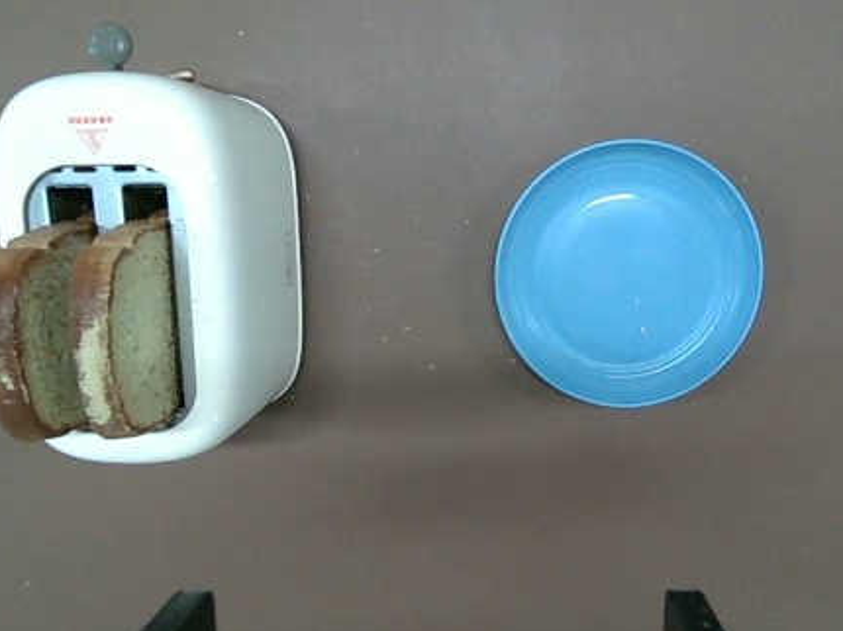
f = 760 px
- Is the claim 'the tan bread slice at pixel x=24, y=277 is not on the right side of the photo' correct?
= yes
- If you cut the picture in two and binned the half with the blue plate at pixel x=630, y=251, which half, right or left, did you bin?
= right
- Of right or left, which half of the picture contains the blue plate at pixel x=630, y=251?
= right
